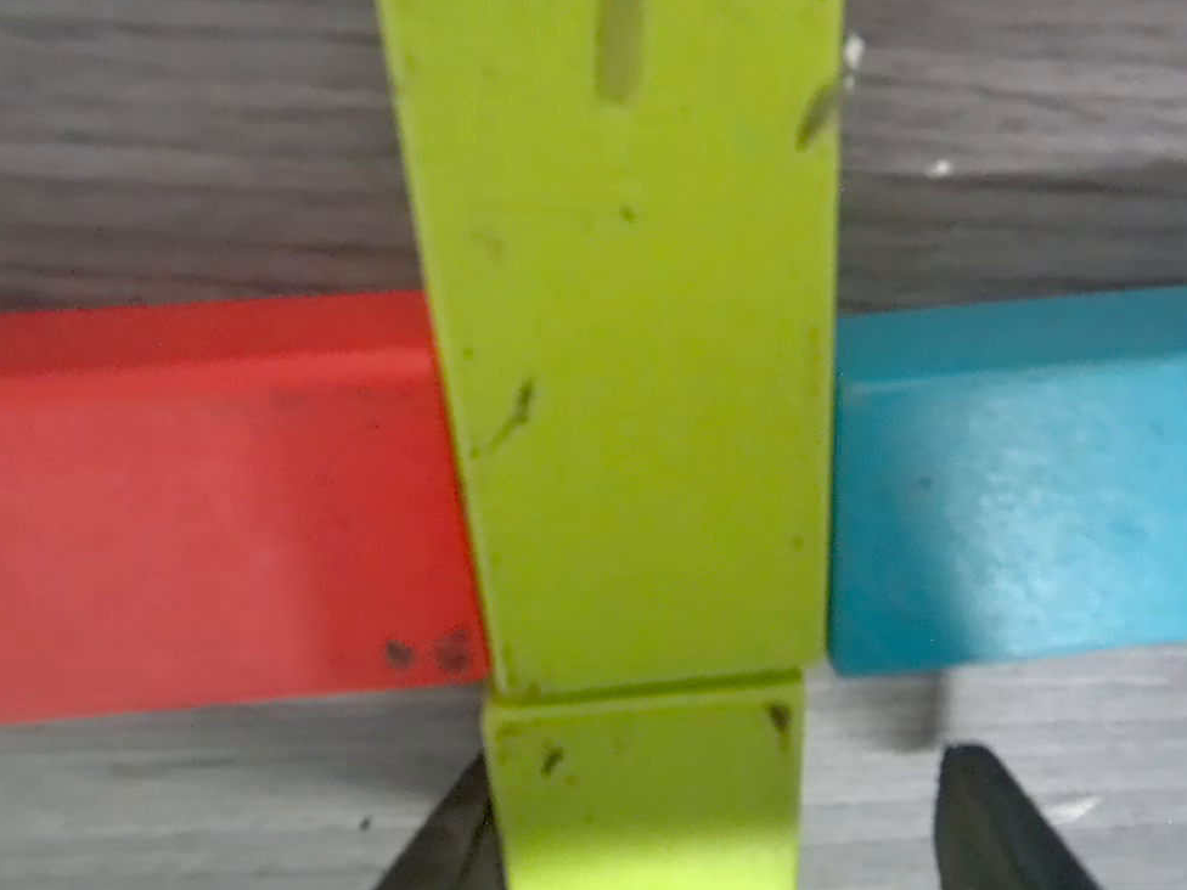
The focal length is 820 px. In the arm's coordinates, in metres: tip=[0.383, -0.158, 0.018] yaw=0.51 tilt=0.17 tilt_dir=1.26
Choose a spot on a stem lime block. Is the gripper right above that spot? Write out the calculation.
Stem lime block: pixel (652, 889)
Where the gripper would land: (718, 802)
Gap right in the image ≈ -0.008 m
Gap up in the image ≈ 0.004 m
Image right, in the arm's axes = (cos(yaw), sin(yaw)) = (cos(0.51), sin(0.51)) = (0.873, 0.488)
Image up, in the arm's axes = (-sin(yaw), cos(yaw)) = (-0.488, 0.873)
Move = gap right · image right + gap up · image up = -0.008 · (0.873, 0.488) + 0.004 · (-0.488, 0.873) = (-0.009, 0.000) m
Goal = tip + move = (0.383, -0.158) + (-0.009, 0.000) = (0.374, -0.158) m
Distance to move = √((-0.009)² + 0.000²) = 0.009 m
Lined up (within 0.02 m)? 0.009 < 0.02, so yes
